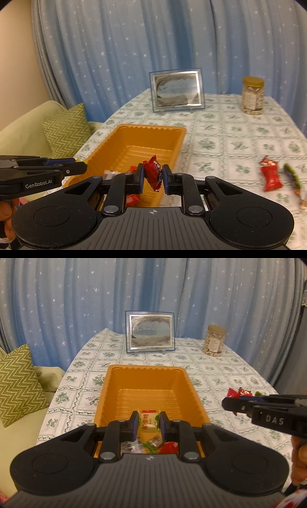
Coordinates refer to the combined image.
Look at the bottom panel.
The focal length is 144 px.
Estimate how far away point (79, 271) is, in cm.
56.0
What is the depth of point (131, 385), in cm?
40.1
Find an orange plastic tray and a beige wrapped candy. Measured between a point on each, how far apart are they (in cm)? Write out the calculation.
Orange plastic tray: pixel (149, 381), depth ~ 40.3 cm
Beige wrapped candy: pixel (149, 421), depth ~ 14.2 cm
Gap in the image plane ~ 3.8 cm
Depth gap = 40.3 - 14.2 = 26.1 cm
Straight-line distance = sqrt(gap in the image plane**2 + depth gap**2) = sqrt(3.8**2 + 26.1**2) = 26.4 cm
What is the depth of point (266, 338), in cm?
98.2
